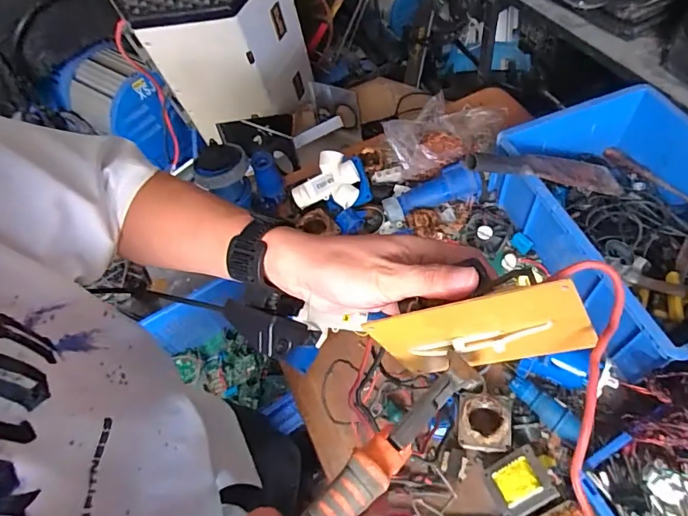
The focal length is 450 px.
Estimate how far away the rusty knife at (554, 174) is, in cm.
83.6
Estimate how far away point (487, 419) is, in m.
0.69
